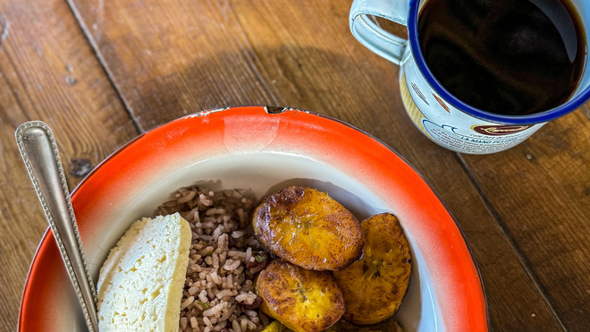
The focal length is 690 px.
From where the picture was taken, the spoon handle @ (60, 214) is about 32 centimetres away.
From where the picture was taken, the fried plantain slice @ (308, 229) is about 33 centimetres away.
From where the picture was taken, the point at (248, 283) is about 35 centimetres away.
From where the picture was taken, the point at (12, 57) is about 41 centimetres away.
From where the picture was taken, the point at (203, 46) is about 41 centimetres away.
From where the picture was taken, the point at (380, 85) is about 40 centimetres away.
